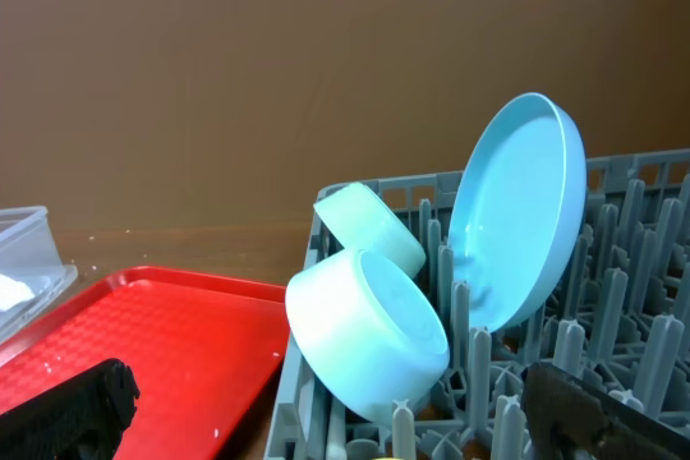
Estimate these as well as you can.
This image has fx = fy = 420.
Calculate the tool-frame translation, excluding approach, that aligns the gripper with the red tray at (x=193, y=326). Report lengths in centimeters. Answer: Left: 14.2 cm / down: 20.2 cm
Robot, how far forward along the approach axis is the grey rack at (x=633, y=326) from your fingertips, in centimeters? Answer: 19.7 cm
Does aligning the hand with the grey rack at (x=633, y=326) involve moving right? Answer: Yes
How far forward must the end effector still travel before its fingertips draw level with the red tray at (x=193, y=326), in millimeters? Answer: 279 mm
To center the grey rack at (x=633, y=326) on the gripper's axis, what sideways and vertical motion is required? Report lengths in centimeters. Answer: Right: 24.4 cm / down: 13.7 cm
